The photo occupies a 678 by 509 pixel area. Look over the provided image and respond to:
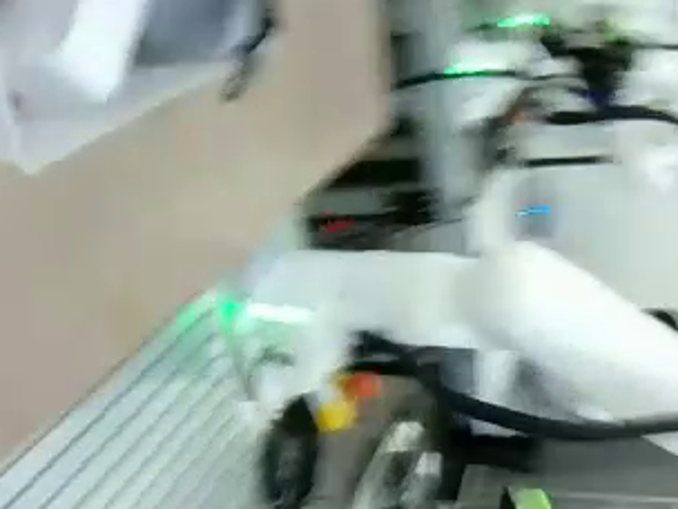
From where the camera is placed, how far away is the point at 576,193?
3876 millimetres

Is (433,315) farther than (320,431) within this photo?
No

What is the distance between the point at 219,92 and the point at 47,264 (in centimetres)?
25.3

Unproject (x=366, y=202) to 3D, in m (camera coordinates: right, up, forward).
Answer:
(0.077, 0.142, 2.168)

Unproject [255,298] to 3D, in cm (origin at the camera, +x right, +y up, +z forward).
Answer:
(-10.3, -5.4, 99.7)

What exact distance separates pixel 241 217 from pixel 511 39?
5.571 ft

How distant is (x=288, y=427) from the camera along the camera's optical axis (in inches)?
43.39

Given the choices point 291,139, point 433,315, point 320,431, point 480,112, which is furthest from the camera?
point 480,112

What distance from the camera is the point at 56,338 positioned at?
495 millimetres

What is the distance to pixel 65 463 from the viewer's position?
2.318 feet

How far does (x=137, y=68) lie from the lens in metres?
0.537

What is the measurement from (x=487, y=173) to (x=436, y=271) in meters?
1.441

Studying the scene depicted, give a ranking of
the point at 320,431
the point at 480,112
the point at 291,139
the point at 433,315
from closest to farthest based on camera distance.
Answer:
the point at 291,139 → the point at 433,315 → the point at 320,431 → the point at 480,112

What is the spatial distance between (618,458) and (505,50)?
234.2 cm

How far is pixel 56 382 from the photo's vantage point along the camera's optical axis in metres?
0.496

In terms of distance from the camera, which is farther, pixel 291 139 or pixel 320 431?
pixel 320 431

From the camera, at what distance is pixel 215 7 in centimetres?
51.3

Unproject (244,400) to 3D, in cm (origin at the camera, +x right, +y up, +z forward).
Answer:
(-12.0, -18.8, 101.8)

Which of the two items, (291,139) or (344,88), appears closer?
(291,139)

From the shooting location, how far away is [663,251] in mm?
3819

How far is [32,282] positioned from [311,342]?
0.557 m

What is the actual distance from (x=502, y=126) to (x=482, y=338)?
1.630m

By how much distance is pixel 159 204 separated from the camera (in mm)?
597
